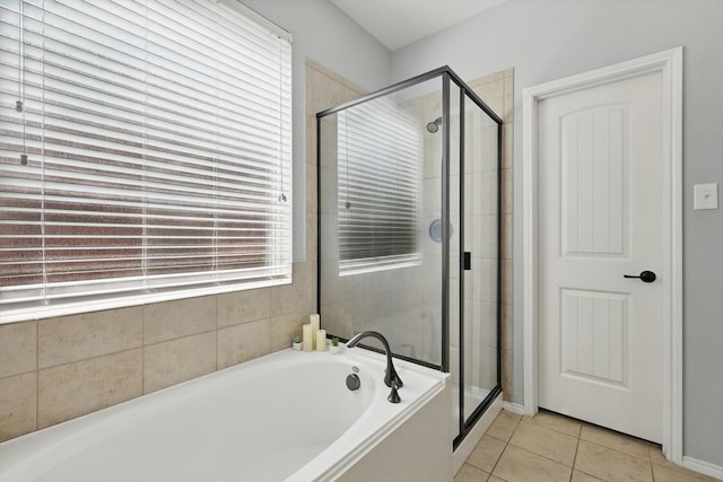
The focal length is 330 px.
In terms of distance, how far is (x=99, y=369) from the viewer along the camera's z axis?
1.22 metres

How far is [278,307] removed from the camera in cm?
183

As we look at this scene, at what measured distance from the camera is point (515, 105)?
2.17 metres

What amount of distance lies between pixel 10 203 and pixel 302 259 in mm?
1214

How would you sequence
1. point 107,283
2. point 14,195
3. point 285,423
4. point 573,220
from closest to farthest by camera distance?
point 14,195, point 107,283, point 285,423, point 573,220

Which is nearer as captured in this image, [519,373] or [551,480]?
[551,480]

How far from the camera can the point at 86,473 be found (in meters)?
1.04

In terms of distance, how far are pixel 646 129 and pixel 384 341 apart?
5.94 ft

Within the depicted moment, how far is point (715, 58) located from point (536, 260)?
1263 mm

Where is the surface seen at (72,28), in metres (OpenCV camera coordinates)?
(-1.02, -0.75, 1.17)

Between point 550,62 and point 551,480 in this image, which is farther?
point 550,62

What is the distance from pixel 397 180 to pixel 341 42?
3.88 ft

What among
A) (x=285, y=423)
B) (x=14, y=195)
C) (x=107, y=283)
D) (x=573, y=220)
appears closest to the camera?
(x=14, y=195)

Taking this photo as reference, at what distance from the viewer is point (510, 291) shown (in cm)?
219

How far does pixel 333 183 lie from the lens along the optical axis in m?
2.01

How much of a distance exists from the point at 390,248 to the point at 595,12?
70.6 inches

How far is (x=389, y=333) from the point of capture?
181 cm

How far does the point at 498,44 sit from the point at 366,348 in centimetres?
215

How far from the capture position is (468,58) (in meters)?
2.36

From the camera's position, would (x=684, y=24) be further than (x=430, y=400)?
Yes

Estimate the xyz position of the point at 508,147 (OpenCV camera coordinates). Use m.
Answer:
(0.98, -0.62, 2.20)

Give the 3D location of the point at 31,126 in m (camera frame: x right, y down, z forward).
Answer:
(-1.09, -0.38, 1.10)

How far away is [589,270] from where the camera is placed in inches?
77.7
